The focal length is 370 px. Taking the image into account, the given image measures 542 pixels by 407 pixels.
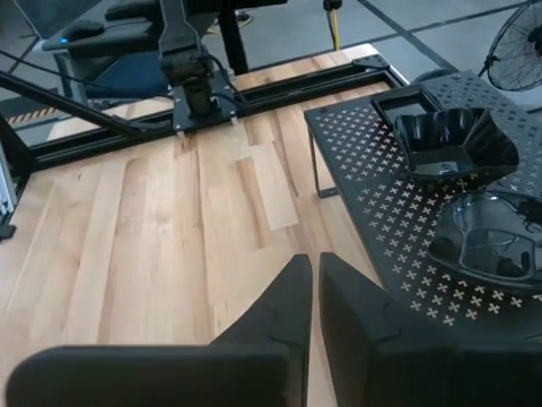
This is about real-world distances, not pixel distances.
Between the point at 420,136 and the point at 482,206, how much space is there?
11.0cm

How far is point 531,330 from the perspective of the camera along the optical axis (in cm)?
22.5

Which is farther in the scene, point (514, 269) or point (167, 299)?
point (167, 299)

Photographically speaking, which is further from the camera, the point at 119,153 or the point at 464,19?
the point at 464,19

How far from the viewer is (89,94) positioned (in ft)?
5.58

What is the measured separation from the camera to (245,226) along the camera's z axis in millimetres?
523

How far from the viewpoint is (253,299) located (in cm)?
43.6

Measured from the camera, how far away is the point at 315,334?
1.280ft

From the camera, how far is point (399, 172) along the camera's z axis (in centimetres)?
34.8

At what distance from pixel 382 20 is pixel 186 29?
296.4 centimetres

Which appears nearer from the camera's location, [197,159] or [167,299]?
[167,299]

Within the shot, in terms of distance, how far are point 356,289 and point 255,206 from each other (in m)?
0.47

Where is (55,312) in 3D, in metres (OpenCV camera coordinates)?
(-0.278, 0.141, 0.477)

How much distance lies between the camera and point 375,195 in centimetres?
33.5

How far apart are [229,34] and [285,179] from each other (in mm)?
1154

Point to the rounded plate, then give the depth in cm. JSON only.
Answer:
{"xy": [509, 240], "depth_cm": 25.3}

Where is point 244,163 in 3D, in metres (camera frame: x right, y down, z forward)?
(-0.044, -0.068, 0.626)

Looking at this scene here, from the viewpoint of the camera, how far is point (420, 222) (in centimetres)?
30.3
